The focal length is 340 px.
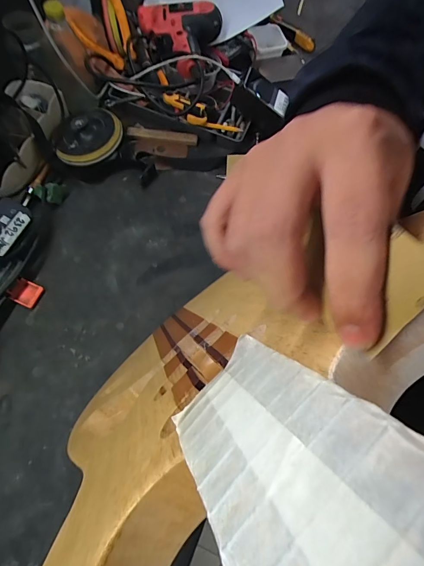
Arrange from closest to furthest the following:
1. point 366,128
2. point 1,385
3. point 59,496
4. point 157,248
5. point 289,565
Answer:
point 289,565
point 366,128
point 59,496
point 1,385
point 157,248

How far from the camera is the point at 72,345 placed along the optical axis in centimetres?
49.0

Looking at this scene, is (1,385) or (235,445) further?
(1,385)

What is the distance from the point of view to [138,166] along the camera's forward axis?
0.602m

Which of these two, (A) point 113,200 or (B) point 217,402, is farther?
(A) point 113,200

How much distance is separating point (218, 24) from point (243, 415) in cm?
73.5

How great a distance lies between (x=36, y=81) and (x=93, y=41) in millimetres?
144

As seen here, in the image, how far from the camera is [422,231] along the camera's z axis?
0.156m

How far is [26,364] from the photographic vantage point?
0.478m

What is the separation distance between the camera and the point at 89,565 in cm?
14.4

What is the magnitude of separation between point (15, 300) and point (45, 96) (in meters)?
0.376

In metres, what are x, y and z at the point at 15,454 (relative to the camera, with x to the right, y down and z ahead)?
(-0.253, 0.220, 0.437)

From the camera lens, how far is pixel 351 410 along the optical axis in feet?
0.308

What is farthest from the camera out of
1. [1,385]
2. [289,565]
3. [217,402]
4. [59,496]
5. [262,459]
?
[1,385]

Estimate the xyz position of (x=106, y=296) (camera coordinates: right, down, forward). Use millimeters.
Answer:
(-162, 21, 523)

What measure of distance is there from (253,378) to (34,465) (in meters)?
0.422

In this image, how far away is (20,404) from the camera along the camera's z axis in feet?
1.504

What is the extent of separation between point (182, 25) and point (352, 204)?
65.2 cm

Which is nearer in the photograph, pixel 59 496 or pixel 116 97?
pixel 59 496

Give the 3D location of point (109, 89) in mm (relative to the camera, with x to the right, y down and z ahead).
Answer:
(-191, -360, 634)

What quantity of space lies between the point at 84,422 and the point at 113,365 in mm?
123

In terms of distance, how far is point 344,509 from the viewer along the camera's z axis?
0.073 metres

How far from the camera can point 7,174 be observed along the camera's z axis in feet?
1.728
